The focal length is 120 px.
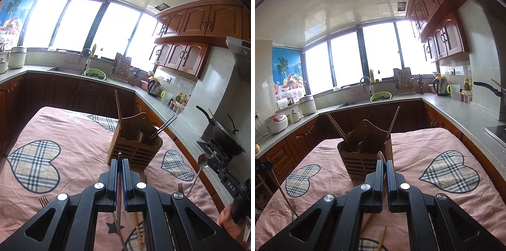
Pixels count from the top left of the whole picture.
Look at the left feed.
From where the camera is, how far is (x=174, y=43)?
143.1 centimetres

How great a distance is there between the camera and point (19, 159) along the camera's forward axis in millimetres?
243

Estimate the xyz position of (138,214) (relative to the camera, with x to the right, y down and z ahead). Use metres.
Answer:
(0.036, 0.225, 0.247)

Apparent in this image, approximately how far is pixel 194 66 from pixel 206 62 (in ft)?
0.514

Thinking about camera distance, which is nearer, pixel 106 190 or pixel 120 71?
pixel 106 190

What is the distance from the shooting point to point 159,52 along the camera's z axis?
172.2 centimetres

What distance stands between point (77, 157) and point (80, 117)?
255mm

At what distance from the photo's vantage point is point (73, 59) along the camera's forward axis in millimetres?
1560

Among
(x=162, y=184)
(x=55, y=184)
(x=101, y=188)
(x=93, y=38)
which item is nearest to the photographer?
(x=101, y=188)

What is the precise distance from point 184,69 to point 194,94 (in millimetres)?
346

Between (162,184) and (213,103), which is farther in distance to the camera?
(213,103)

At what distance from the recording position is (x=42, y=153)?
0.986 feet

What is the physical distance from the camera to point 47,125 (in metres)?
0.419

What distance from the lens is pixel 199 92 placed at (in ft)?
3.621

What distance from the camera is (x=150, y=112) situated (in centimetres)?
115.7

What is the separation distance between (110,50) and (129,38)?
0.374 meters

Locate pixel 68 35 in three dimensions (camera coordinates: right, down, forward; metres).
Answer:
(-0.907, -1.511, 1.447)

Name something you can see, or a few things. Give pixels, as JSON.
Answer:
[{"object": "stove", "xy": [220, 154]}, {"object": "dark chopstick", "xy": [118, 196]}, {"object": "wooden utensil holder", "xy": [134, 146]}, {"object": "spoon", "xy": [198, 173]}]
